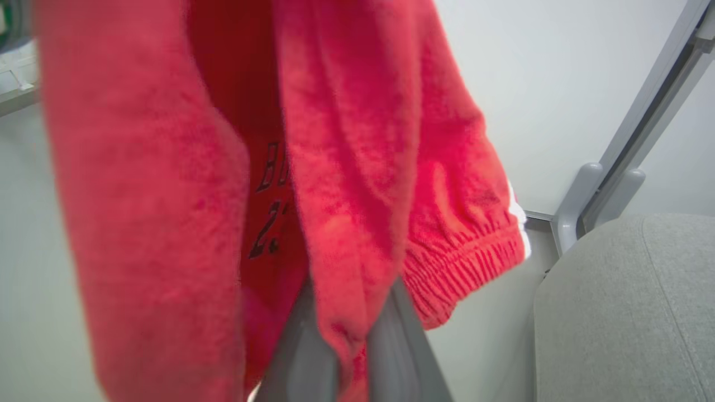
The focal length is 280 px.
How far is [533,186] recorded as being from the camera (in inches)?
25.24

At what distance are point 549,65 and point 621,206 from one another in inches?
14.76

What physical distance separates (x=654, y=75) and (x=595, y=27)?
5.34 inches

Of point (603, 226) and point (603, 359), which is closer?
point (603, 359)

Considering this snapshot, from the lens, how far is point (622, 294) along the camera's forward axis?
10.77 inches

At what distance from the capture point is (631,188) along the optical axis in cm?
55.9

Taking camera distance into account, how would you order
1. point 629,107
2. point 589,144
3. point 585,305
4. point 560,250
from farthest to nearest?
point 560,250, point 589,144, point 629,107, point 585,305

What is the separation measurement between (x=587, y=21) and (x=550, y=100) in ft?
0.445

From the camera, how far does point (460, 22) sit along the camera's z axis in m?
0.489

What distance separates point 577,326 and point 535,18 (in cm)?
47.9

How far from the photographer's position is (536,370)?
37.5 centimetres

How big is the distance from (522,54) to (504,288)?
488 millimetres

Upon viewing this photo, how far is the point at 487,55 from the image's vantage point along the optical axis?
19.93 inches

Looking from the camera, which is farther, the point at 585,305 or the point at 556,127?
the point at 556,127

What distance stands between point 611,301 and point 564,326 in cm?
8.4

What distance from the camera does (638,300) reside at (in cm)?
25.6

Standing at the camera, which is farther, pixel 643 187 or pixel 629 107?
pixel 643 187

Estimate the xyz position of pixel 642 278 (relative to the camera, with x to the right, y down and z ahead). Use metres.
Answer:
(0.297, 0.083, 0.267)

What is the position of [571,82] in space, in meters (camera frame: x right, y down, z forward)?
(0.396, -0.213, 0.484)

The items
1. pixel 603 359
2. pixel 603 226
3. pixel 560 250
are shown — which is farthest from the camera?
pixel 560 250

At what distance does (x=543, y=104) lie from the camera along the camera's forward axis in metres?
0.524

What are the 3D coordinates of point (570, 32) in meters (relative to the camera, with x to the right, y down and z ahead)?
(0.361, -0.280, 0.441)

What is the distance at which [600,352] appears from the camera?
10.43 inches
